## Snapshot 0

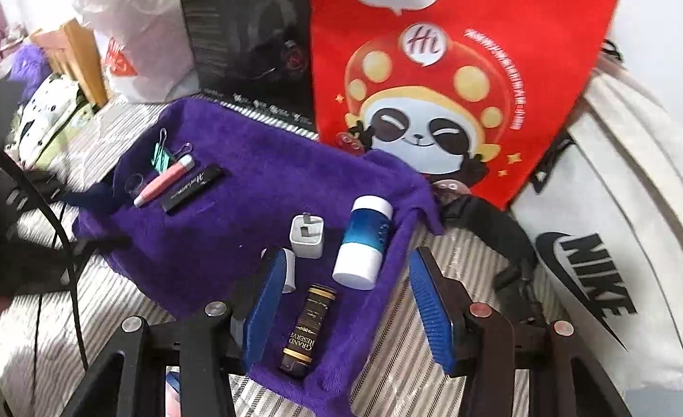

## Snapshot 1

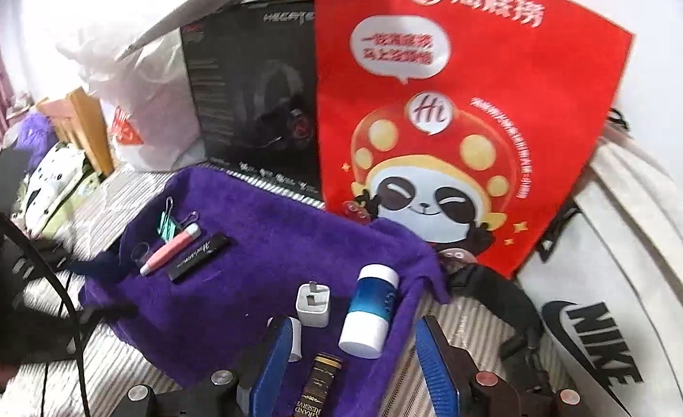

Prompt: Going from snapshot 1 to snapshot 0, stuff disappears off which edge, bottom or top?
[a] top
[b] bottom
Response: a

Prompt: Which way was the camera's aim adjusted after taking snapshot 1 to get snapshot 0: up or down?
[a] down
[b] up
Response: a

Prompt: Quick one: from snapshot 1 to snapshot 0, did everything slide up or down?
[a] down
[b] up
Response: b

